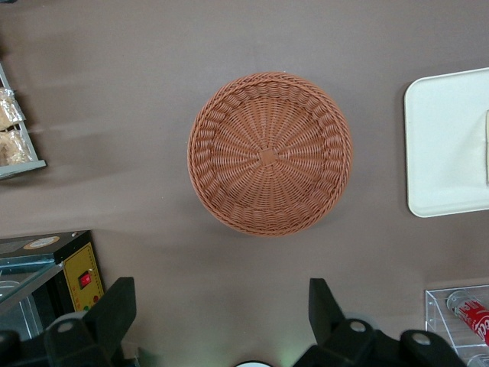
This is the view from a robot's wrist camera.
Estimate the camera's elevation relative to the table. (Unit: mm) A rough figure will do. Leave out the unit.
580
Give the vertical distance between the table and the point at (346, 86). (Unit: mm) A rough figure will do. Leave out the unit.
0
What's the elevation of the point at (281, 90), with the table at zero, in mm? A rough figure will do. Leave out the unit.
34
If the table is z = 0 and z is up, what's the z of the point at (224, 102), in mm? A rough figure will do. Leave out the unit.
45
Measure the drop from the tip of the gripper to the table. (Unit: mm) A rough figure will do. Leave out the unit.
433
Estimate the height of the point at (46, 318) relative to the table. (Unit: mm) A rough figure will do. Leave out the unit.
127
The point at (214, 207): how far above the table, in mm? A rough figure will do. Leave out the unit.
48
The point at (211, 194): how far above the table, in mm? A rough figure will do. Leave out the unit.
39
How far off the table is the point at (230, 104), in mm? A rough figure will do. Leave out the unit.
32
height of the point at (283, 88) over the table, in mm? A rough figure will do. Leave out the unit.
39
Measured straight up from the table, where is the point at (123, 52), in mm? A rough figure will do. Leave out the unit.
0
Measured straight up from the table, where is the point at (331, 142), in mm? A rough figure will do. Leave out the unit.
32
